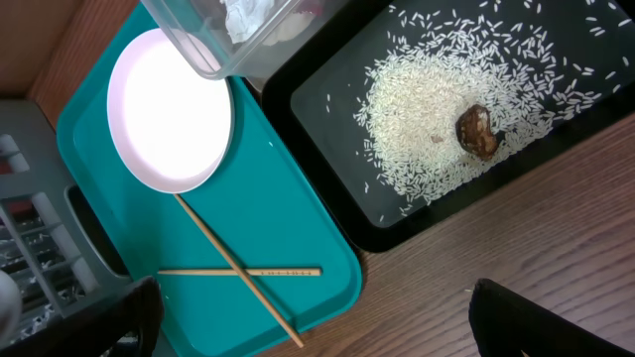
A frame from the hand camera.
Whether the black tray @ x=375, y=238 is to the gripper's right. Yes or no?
Yes
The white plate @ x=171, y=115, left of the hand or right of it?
Left
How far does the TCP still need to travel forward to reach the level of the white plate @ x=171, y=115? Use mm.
310 millimeters
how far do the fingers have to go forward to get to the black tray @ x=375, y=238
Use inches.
7 inches
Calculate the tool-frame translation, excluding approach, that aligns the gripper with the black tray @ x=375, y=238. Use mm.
Right by 57 millimeters, down by 111 millimeters
